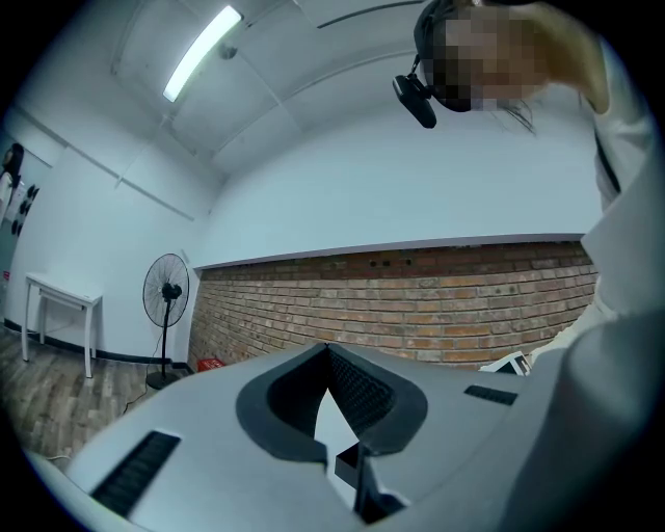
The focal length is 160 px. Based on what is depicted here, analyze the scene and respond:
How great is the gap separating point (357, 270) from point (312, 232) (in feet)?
1.27

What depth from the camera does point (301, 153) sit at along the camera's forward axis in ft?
4.75

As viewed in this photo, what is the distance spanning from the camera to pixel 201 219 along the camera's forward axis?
211.1 centimetres

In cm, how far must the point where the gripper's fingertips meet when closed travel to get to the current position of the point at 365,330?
76.8

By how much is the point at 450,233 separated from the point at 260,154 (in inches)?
106.33

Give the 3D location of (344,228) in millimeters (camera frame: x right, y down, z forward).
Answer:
(68, -230, 906)

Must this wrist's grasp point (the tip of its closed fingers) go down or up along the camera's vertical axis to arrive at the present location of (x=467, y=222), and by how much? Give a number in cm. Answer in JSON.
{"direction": "up", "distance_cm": 27.0}

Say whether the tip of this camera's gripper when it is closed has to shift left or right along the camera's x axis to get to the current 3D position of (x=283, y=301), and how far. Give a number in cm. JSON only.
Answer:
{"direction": "left", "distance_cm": 37.6}

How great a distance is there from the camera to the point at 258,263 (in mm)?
1393

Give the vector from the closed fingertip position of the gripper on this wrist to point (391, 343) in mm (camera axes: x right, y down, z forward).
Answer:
(288, 336, 613)

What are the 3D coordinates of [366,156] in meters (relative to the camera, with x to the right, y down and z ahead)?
(0.253, -0.839, 1.030)

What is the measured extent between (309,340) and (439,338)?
0.73 m

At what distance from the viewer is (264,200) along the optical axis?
143.5 cm

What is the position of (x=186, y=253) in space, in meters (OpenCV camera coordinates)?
(-2.274, -0.216, 1.909)

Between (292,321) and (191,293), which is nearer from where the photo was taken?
(292,321)

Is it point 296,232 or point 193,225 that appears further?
point 193,225

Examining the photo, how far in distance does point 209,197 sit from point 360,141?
8.670ft

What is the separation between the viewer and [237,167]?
88.34 inches

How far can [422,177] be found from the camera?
788mm

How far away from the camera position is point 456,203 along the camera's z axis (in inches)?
26.07

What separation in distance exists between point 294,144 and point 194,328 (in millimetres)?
2813

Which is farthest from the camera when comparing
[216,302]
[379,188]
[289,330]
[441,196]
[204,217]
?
[204,217]

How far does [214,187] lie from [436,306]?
3509 mm

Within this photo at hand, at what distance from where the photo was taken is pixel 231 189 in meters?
2.08

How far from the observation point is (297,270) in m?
1.14

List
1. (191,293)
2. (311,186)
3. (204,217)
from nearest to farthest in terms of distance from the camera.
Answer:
(311,186) → (191,293) → (204,217)
